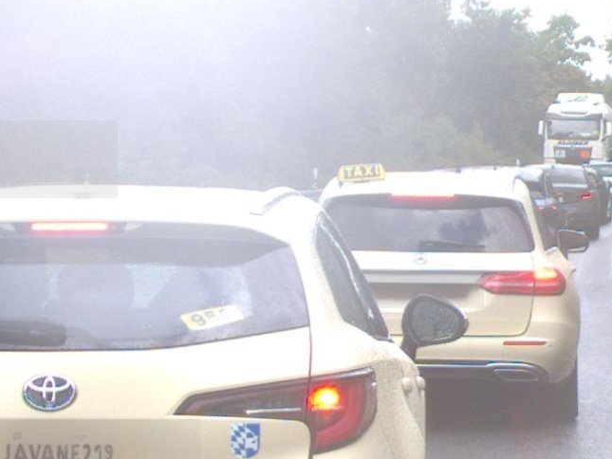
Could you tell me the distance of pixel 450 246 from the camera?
715 inches

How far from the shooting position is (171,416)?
7737 millimetres

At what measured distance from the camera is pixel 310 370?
26.0 feet

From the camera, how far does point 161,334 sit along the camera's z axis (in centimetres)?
941

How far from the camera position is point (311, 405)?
7857 mm

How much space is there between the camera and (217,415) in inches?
307

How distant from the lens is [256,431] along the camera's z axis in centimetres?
774

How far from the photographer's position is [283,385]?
308 inches

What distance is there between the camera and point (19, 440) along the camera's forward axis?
773cm
